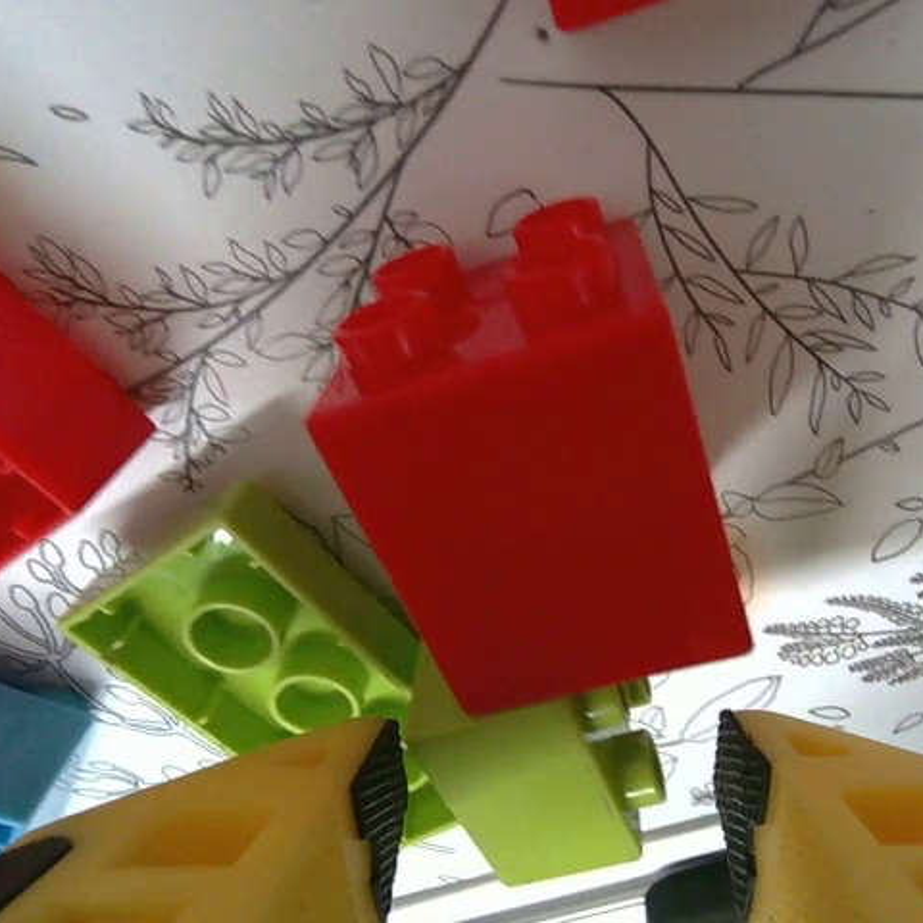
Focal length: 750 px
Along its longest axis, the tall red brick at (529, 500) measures 5 cm.
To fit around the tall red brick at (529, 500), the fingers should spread 3 cm.
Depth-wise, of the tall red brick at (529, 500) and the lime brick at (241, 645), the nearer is the tall red brick.
